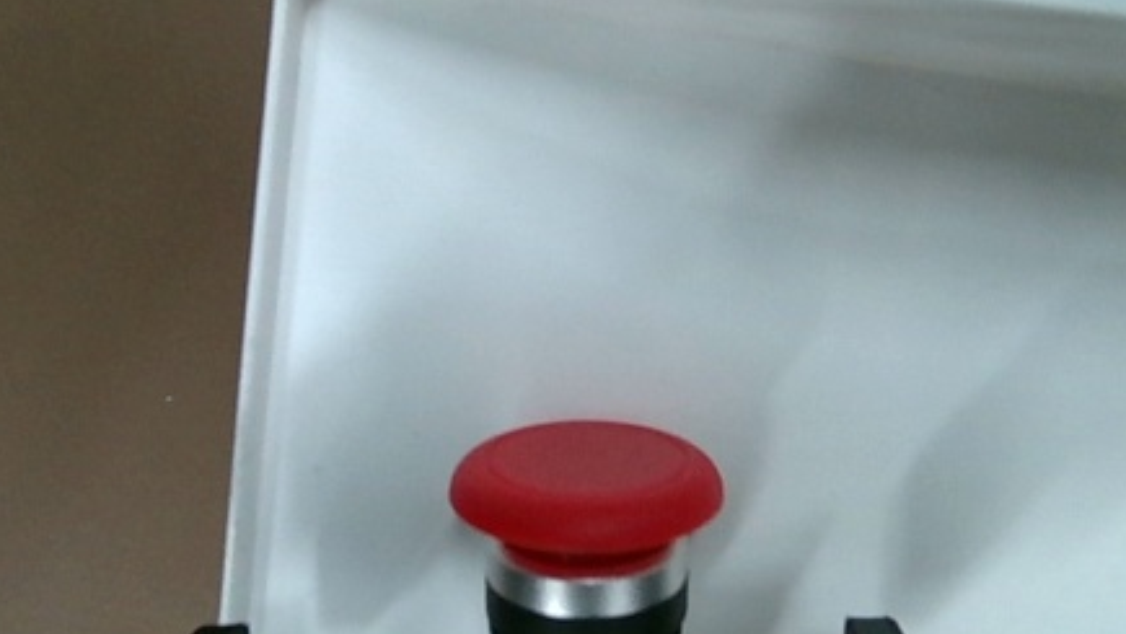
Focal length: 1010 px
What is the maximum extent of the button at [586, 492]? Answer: 4.0cm
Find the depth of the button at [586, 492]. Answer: 14.1cm
